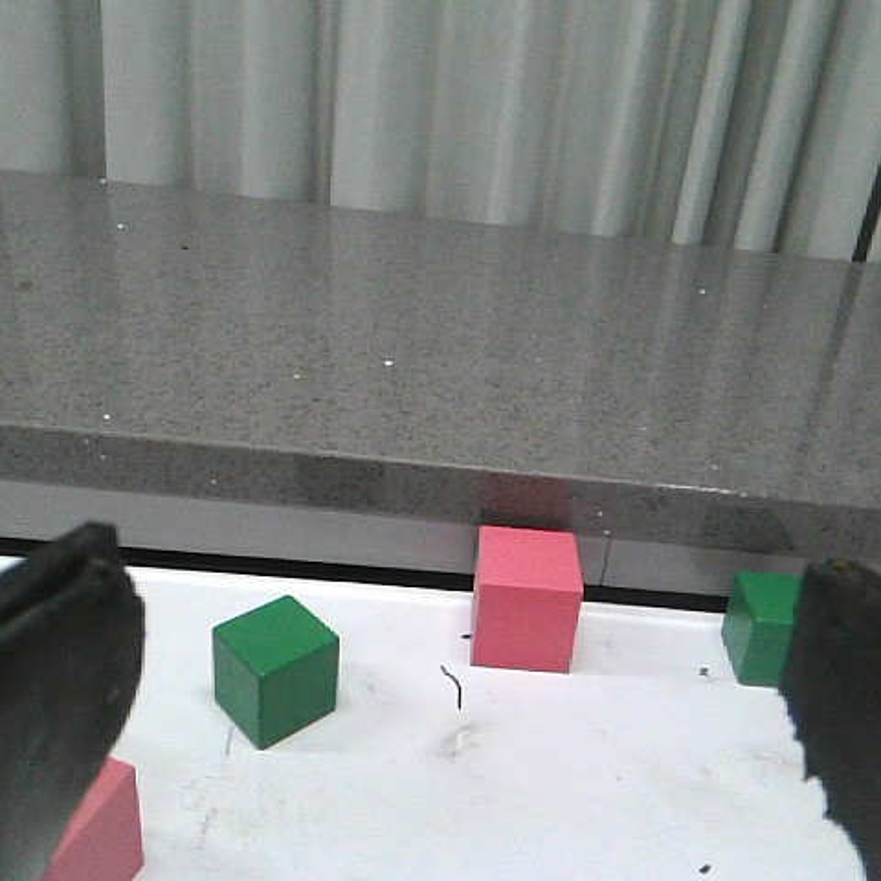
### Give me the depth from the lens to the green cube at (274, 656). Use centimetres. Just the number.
45.6

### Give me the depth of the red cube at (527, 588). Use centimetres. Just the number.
50.8

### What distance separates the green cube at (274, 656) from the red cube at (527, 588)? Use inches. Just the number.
5.6

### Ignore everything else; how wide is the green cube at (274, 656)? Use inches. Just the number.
2.9

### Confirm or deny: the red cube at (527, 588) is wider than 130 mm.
No

